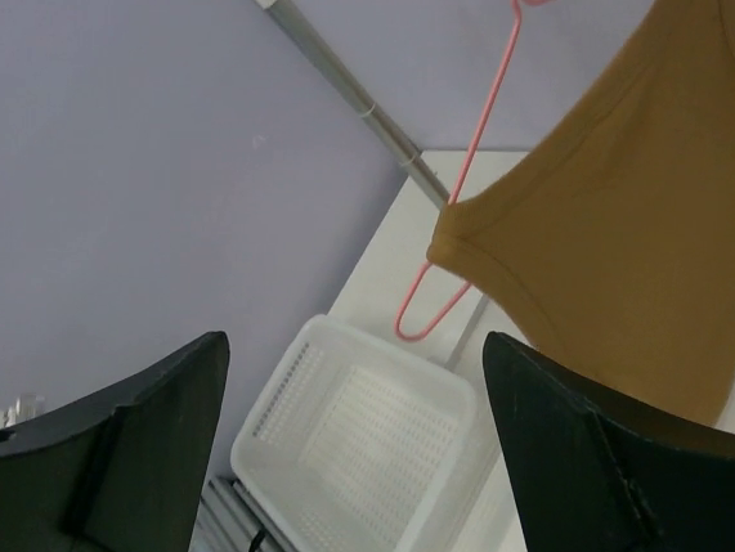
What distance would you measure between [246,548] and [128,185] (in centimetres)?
58.0

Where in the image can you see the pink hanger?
(471, 146)

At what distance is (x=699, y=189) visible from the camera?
40.3 cm

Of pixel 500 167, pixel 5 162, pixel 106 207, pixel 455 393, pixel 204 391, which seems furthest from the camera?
pixel 500 167

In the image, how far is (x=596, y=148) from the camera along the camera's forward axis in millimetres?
341

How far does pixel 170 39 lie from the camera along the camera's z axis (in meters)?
0.716

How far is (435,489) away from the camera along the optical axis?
0.517m

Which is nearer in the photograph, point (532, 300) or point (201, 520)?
point (532, 300)

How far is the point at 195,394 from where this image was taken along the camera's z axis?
11.8 cm

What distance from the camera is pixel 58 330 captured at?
708 mm

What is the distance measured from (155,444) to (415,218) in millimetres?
846

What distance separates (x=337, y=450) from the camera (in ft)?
2.480

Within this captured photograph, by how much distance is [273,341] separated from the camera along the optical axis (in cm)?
93.7

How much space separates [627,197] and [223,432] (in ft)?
2.584

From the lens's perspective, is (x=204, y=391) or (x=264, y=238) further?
(x=264, y=238)

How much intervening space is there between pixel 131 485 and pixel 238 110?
0.792 metres

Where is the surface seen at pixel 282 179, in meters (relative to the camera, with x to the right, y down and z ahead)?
(-0.148, -0.168, 0.876)

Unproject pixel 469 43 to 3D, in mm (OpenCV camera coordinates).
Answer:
(135, -309, 669)
